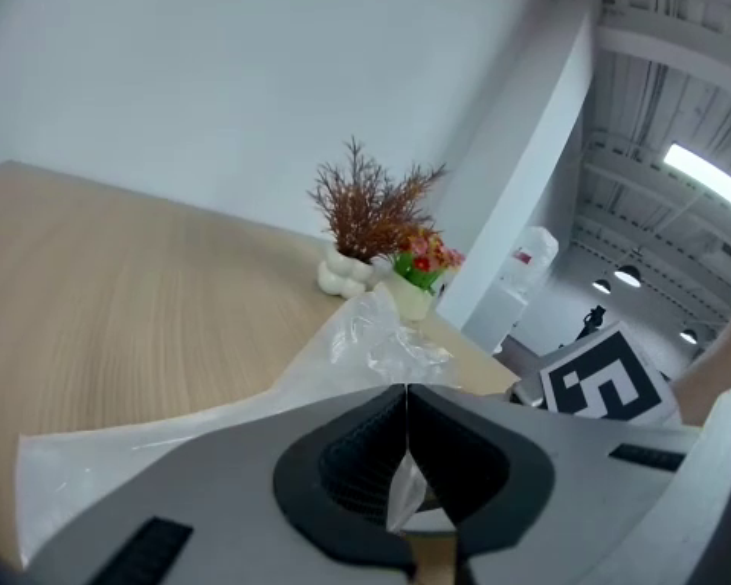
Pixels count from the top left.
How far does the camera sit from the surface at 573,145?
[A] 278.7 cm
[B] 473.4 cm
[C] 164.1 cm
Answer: C
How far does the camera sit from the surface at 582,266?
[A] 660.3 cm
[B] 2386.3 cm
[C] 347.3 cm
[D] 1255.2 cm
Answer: C
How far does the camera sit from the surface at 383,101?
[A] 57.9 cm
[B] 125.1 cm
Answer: A
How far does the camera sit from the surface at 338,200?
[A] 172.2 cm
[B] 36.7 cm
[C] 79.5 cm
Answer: B
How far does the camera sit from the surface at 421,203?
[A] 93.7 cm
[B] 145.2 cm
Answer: A
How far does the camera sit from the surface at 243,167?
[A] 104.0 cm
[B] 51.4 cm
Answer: B
